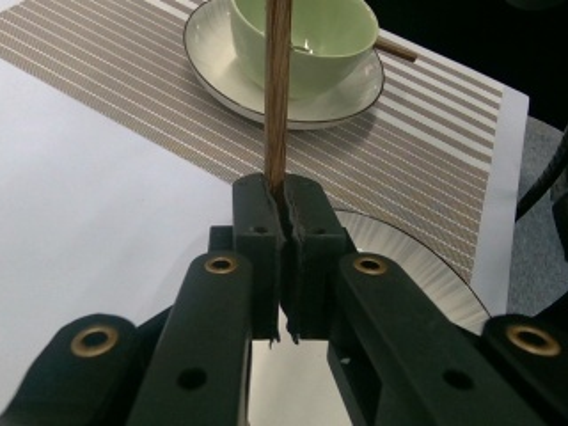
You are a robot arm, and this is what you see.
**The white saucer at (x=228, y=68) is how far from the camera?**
33.9 centimetres

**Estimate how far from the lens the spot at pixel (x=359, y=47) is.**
32.8 centimetres

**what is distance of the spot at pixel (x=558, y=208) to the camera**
37.5 centimetres

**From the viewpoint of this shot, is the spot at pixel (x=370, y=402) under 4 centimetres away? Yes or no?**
no

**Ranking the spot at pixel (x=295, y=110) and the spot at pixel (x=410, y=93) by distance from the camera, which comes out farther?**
the spot at pixel (x=410, y=93)

